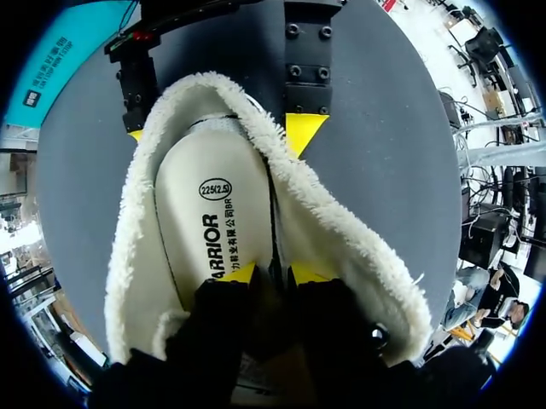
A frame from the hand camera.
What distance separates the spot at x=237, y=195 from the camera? Approximately 9.4 cm.
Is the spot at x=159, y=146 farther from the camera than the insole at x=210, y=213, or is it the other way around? The insole at x=210, y=213.
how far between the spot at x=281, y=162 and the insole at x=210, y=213 Approximately 5.0 cm.
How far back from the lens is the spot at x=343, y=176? Approximately 11.7 cm.
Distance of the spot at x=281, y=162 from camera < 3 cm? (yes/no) No.
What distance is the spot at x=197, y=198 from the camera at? Approximately 9.0 cm.
